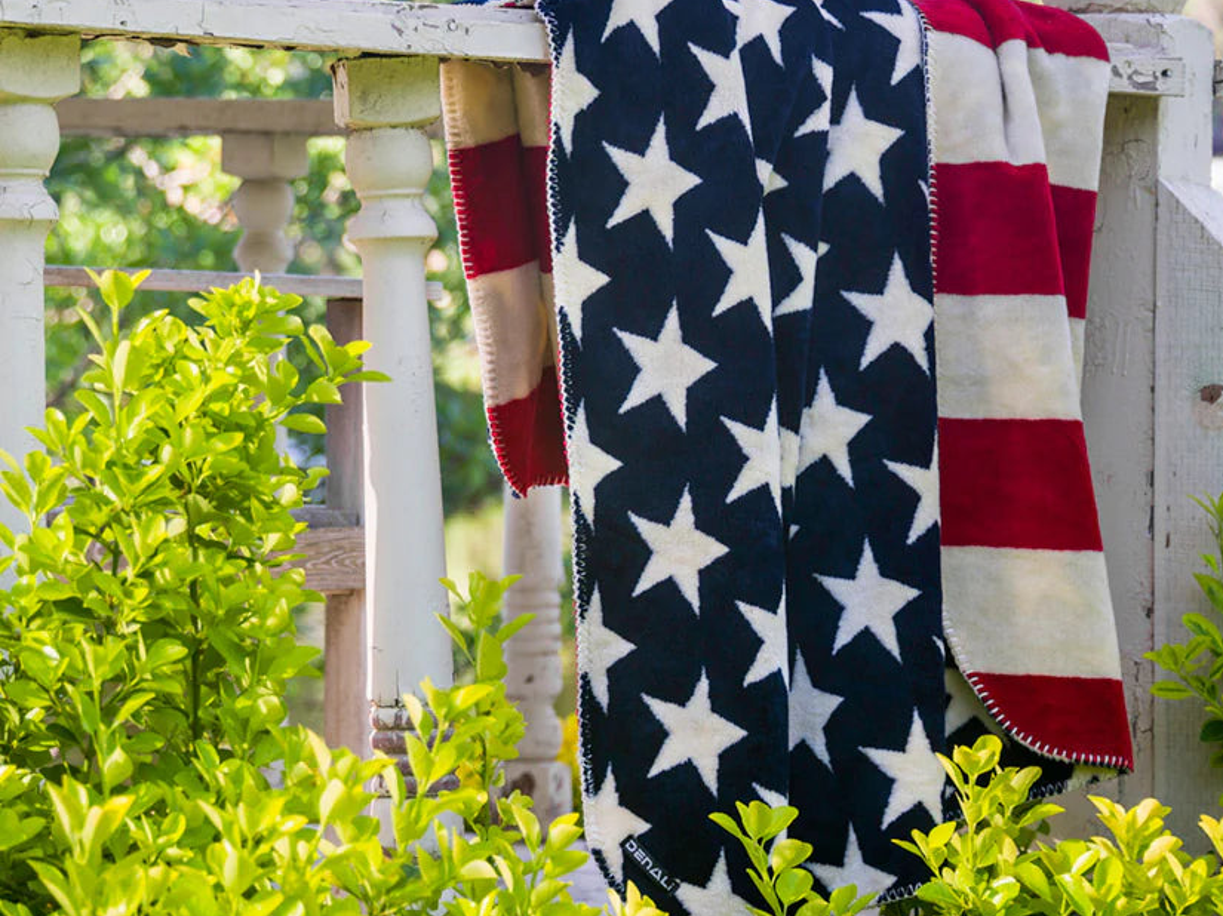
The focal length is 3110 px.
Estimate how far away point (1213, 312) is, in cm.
321.6
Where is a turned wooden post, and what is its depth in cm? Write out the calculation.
Location: (406, 395)
Edges: (383, 57), (400, 750)
Apparent size = √((400 - 383)² + (750 - 57)²) = 693 px
True size ≈ 62.1 cm
Depth = focal length × true size / apparent size = 3110 × 62.1 / 693 = 278.7 cm
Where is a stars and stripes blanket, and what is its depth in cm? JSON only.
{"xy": [799, 397], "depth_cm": 286.7}
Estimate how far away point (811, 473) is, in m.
2.891
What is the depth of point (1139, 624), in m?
3.252
